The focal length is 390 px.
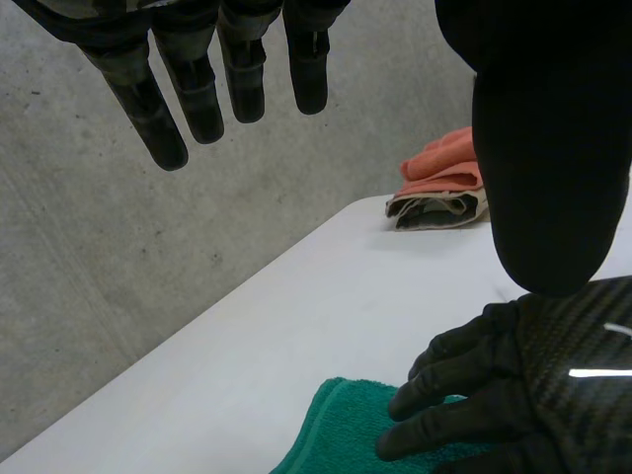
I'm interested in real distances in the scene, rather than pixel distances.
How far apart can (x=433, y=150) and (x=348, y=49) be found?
0.509 metres

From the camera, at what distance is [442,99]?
141.3cm

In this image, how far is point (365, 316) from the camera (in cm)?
48.7

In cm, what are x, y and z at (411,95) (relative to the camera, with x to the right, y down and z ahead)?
(30.7, -47.3, 126.0)

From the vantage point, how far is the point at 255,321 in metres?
0.594

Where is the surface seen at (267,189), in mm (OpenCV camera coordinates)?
(-108, -111, 839)

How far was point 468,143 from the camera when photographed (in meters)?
0.634

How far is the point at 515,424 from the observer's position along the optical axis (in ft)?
0.523

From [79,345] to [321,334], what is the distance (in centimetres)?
37.6

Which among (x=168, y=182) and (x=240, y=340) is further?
(x=168, y=182)

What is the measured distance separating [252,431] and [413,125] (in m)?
1.116

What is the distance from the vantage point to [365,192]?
1.079 metres

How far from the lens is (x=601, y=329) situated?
159 millimetres

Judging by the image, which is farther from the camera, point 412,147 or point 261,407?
point 412,147

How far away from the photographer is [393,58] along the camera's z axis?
1.199m

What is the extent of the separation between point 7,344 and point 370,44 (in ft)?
3.583

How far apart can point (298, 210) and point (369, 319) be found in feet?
1.542

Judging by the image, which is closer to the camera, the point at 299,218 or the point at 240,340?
the point at 240,340

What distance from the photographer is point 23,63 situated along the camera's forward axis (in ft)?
1.780

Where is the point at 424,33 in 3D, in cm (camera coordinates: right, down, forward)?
(37.2, -72.0, 133.7)

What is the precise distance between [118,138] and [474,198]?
1.884ft

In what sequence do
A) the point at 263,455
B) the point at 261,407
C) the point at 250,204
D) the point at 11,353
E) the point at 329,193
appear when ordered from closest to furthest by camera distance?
the point at 263,455 → the point at 261,407 → the point at 11,353 → the point at 250,204 → the point at 329,193

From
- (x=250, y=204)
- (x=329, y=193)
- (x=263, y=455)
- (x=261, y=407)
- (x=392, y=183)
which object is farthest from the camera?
(x=392, y=183)
